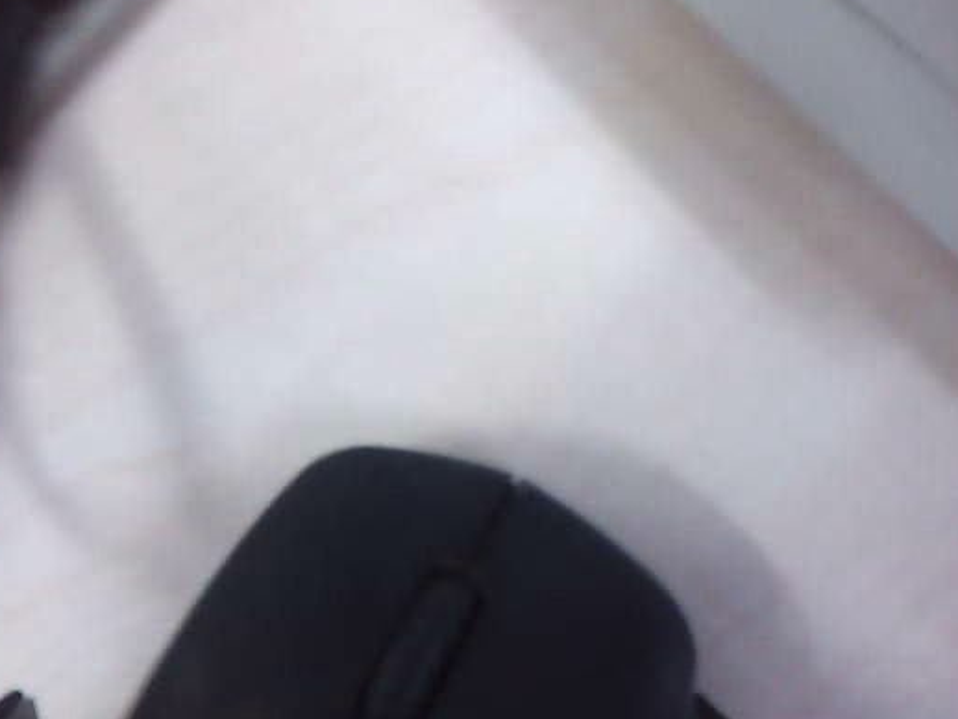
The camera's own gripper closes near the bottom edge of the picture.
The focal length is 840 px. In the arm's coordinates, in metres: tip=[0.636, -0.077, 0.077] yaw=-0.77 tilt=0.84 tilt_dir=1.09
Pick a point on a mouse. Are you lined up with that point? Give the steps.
Mouse: at (420, 636)
Going straight down, the gripper lands at: (351, 705)
Gap right in the picture ~ 0.010 m
Gap up in the picture ~ 0.008 m
Picture right, in the arm's axes = (cos(yaw), sin(yaw)) = (cos(-0.77), sin(-0.77)) = (0.718, -0.696)
Picture up, in the arm's axes = (-sin(yaw), cos(yaw)) = (0.696, 0.718)
Move = gap right * picture right + gap up * picture up = 0.010 * (0.718, -0.696) + 0.008 * (0.696, 0.718) = (0.013, -0.001) m
New position = tip + move = (0.636, -0.077) + (0.013, -0.001) = (0.649, -0.078) m
Length of the move = sqrt(0.013**2 + (-0.001)**2) = 0.013 m
Lined up (within 0.02 m)? 0.013 < 0.02, so yes
